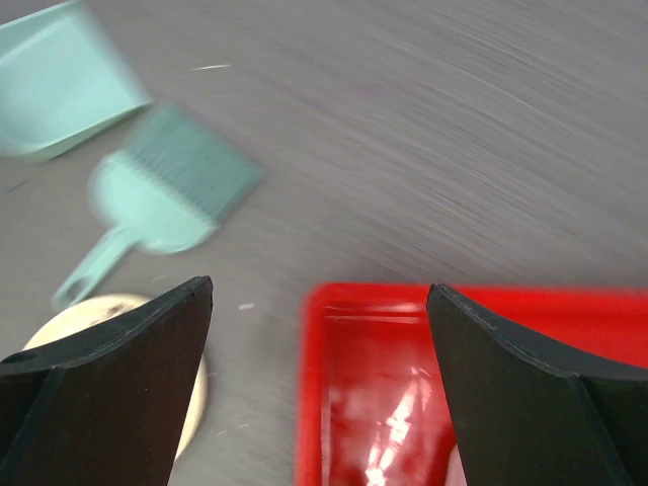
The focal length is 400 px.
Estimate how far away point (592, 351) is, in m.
0.34
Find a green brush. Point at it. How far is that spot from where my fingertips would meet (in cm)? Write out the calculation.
Where the fingertips would meet: at (318, 290), depth ≈ 14.9 cm
Green brush: at (165, 191), depth ≈ 36.3 cm
Ahead = object depth - fingertip depth = 36.3 - 14.9 = 21.4 cm
Right of the fingertips ≈ -14.4 cm
Down from the fingertips ≈ -6.5 cm
Total distance = √(ahead² + right² + down²) = √(21.4² + (-14.4)² + (-6.5)²) = 26.6 cm
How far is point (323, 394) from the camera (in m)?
0.32
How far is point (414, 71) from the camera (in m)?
0.40
